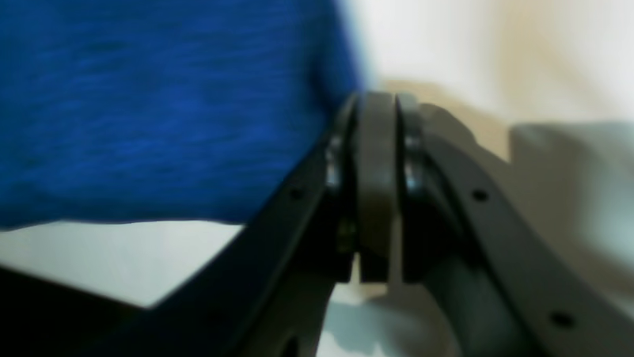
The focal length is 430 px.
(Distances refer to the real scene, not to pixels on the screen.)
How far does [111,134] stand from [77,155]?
1.14 inches

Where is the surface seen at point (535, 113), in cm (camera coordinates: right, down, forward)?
(5.8, -1.7, 10.8)

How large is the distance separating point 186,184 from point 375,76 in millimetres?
96

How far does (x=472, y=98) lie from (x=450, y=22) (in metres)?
0.022

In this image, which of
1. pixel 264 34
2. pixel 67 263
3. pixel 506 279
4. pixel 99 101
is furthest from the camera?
pixel 67 263

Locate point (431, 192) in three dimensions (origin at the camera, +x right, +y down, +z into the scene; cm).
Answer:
(2.3, 0.3, 8.5)

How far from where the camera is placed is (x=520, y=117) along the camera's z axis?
110 millimetres

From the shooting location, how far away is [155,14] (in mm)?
171

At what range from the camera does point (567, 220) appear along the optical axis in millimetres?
110

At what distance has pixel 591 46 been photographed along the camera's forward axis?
96 mm

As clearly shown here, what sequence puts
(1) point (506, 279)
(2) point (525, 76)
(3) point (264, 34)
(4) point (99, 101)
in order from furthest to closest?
(4) point (99, 101) > (3) point (264, 34) > (2) point (525, 76) > (1) point (506, 279)

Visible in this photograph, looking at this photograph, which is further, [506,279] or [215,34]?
[215,34]

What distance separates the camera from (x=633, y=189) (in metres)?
0.099

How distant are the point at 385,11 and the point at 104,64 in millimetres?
128

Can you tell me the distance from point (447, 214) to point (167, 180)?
0.142m

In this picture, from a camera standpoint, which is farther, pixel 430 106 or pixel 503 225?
pixel 430 106

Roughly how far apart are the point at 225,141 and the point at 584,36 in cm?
12.5

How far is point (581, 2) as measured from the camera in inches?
3.73

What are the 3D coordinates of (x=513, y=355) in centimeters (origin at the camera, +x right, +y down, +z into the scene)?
(2.8, 2.5, 5.8)

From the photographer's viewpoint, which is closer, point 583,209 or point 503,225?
point 503,225

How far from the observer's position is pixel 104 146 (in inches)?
8.21

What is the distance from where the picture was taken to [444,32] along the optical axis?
11.5 centimetres

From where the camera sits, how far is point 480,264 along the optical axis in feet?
0.221
